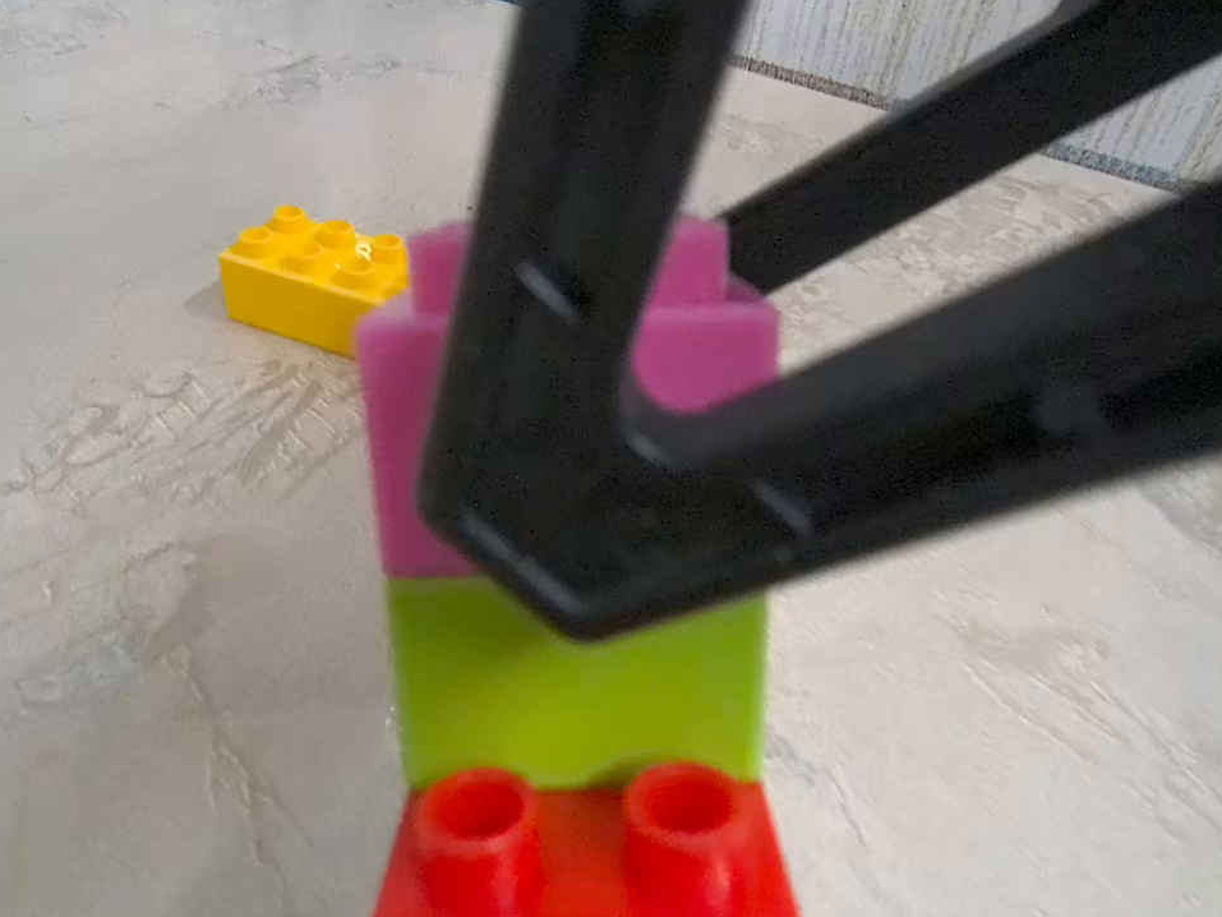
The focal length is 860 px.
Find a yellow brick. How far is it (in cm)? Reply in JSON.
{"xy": [304, 271], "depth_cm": 23.4}
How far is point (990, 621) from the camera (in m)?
0.20
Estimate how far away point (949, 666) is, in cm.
18.7
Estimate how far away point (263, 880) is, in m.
0.14
